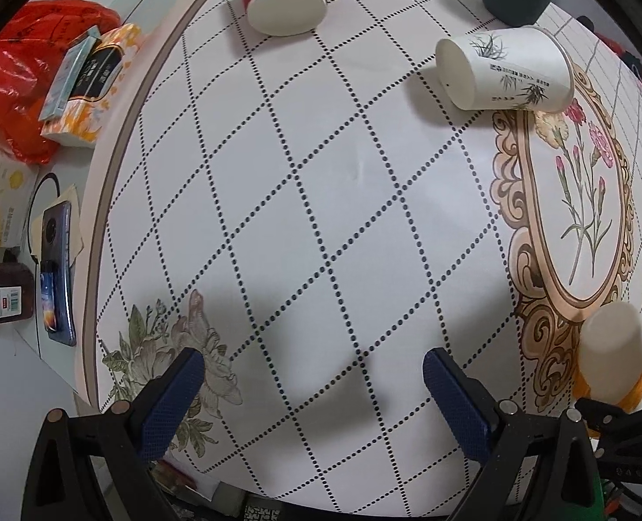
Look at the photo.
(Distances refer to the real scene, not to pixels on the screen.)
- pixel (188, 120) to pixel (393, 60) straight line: 0.169 m
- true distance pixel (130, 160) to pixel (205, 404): 0.219 m
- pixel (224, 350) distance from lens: 0.172 m
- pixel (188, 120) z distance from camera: 0.179 m
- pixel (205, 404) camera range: 0.174 m
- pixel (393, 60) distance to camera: 0.162 m
